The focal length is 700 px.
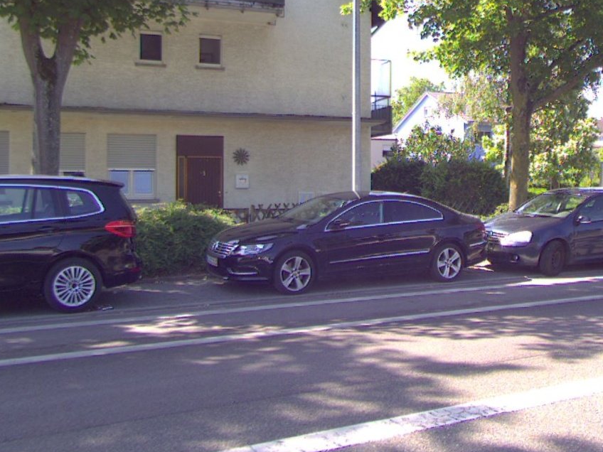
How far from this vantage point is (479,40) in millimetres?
17303

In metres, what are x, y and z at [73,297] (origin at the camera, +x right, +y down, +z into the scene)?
(-2.75, 0.82, 8.95)

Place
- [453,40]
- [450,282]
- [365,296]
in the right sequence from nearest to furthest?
[365,296] < [450,282] < [453,40]

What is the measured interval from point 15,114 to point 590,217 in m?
14.2

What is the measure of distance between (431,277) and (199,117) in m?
10.5

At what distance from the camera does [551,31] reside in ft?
58.1

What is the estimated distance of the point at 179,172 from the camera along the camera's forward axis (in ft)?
64.7

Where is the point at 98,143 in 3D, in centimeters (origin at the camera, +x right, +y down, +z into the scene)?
(-534, -214, 1908)

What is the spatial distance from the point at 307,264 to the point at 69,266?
3200 millimetres

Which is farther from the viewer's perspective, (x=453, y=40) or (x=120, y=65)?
(x=120, y=65)

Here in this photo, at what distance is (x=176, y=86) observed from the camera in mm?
19528

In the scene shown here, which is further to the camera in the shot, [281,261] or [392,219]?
[392,219]

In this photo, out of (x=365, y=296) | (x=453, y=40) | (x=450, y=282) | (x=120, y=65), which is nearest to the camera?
(x=365, y=296)

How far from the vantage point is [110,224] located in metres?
9.13

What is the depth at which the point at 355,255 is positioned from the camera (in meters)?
10.5

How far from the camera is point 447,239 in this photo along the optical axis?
11.3 meters

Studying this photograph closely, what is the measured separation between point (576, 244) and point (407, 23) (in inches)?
230

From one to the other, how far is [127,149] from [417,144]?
37.9ft

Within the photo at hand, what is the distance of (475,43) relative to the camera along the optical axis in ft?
54.5

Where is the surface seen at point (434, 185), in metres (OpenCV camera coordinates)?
(3.76, -1.10, 19.51)

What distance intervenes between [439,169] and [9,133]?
37.0 ft

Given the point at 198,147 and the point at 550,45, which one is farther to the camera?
the point at 198,147

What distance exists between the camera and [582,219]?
12.3m
